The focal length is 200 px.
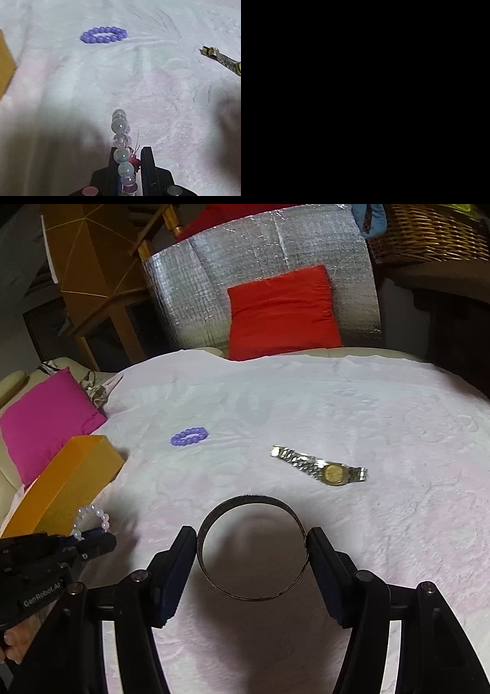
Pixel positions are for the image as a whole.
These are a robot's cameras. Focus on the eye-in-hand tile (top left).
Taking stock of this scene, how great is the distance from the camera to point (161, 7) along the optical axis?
0.357 m

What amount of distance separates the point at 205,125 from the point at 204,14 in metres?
0.268

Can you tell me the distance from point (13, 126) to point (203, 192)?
7.55 inches

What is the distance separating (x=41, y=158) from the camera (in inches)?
6.47

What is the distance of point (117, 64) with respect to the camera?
9.34 inches

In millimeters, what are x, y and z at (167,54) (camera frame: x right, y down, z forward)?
(61, -57, 254)

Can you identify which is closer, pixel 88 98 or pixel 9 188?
pixel 9 188

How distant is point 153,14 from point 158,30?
2.39 inches

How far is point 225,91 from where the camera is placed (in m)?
0.220

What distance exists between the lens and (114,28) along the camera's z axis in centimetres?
28.6

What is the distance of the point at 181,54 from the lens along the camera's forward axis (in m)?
0.257

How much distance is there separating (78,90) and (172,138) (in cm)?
10.9

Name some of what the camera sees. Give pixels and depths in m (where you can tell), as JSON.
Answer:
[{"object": "pink textured cloth", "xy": [161, 7], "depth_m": 0.355}, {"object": "purple bead bracelet", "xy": [103, 35]}, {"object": "gold-faced wristwatch", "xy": [232, 61], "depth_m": 0.260}]

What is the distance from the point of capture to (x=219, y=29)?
1.041 feet

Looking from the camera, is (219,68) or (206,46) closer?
(219,68)

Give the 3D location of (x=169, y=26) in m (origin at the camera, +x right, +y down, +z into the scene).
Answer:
(0.080, -0.119, 0.308)

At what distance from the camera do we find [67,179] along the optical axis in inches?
6.04

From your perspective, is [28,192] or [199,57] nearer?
[28,192]
